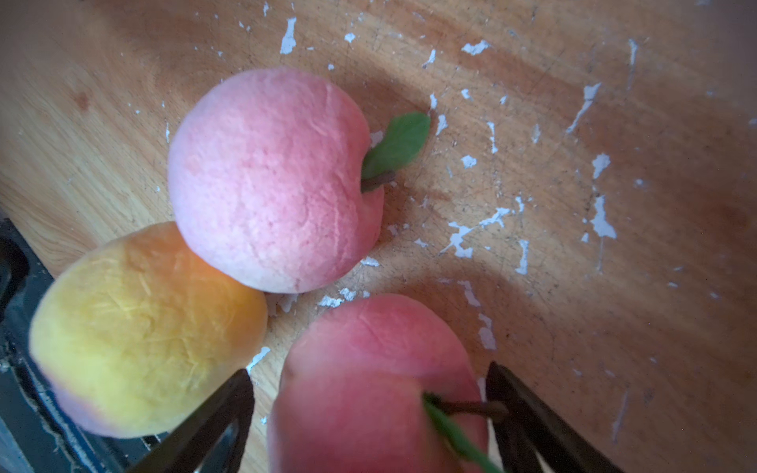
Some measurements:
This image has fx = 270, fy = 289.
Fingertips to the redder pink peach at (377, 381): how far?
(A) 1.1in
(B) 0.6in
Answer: (A)
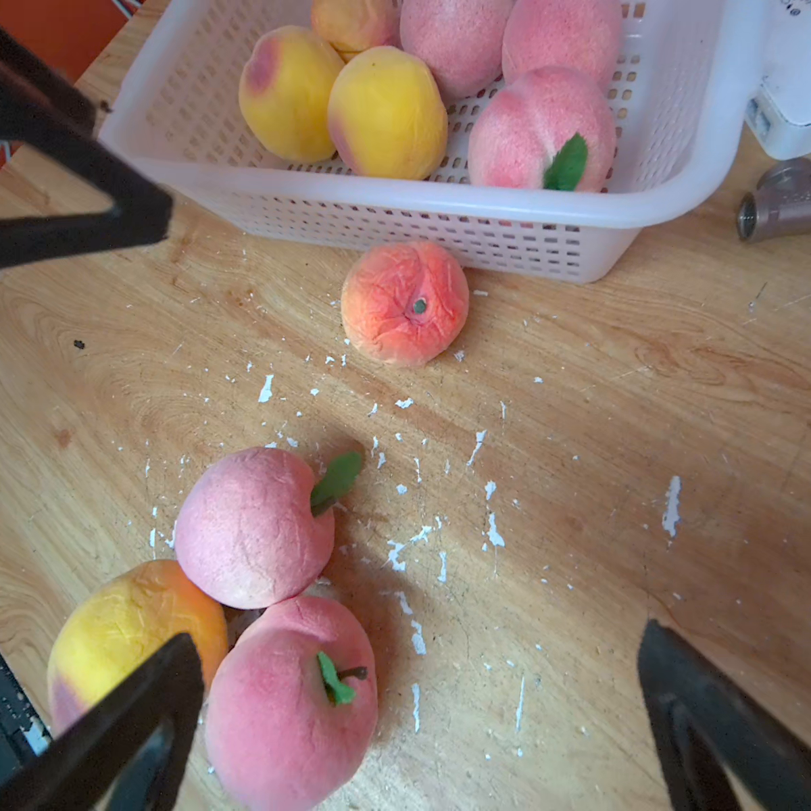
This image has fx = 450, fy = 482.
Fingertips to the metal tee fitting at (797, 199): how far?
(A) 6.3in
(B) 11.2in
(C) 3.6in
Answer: (B)
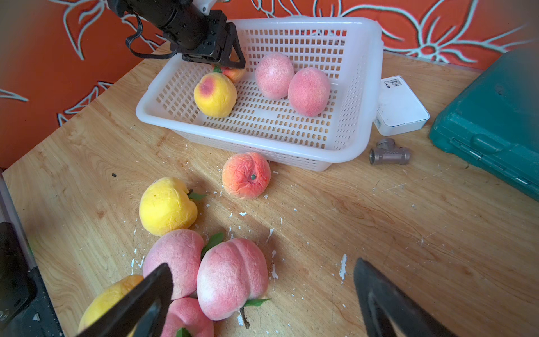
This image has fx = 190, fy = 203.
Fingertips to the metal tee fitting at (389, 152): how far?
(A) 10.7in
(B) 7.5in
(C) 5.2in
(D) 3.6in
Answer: (A)
